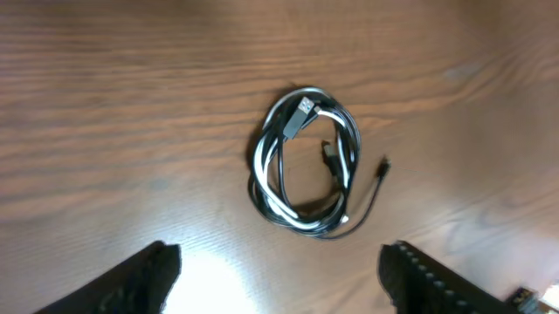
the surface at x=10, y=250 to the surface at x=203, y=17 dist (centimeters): 22.4
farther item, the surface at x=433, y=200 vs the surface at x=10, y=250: surface at x=433, y=200
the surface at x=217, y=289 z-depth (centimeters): 26.5
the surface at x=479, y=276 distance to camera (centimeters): 47.4
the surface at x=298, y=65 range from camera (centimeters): 28.4
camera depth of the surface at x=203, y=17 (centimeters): 23.9
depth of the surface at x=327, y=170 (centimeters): 31.0
